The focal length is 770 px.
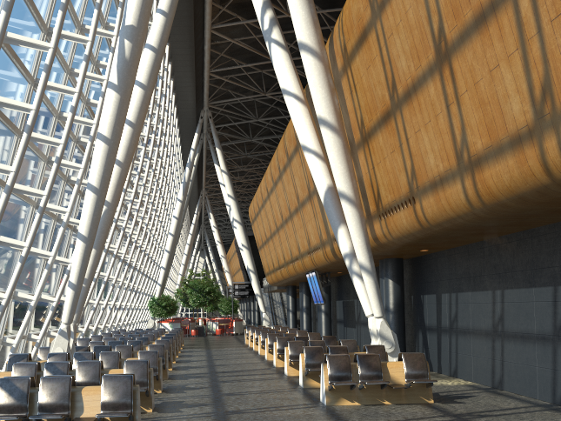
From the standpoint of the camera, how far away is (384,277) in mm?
22034

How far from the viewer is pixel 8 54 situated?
1399 cm

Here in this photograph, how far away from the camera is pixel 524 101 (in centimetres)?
948

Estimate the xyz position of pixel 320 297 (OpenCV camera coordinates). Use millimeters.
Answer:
(1513, 3290, 29072)

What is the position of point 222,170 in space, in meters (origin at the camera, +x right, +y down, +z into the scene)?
(-3.76, -2.58, 49.51)

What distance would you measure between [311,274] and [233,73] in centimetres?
2416

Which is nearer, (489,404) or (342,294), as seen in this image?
(489,404)

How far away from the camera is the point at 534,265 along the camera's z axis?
45.4ft

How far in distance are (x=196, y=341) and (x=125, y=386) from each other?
104 ft

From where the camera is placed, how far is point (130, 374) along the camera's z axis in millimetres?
10217

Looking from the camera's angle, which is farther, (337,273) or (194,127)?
(194,127)

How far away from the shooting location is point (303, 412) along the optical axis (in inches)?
486

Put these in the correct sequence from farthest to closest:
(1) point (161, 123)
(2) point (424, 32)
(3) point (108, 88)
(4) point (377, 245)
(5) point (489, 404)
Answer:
(1) point (161, 123), (4) point (377, 245), (3) point (108, 88), (5) point (489, 404), (2) point (424, 32)

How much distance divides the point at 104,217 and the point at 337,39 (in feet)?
23.4

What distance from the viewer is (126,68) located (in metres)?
16.9

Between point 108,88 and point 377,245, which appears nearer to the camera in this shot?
point 108,88

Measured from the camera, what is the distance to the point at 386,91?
14552mm

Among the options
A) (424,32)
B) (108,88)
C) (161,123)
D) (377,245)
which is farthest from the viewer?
(161,123)

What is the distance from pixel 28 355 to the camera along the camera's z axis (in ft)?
51.3

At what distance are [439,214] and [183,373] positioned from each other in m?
9.72

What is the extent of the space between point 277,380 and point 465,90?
9.33 meters

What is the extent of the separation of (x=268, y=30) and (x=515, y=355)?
442 inches

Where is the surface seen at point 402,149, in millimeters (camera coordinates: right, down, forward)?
(2244, -1121, 14488)
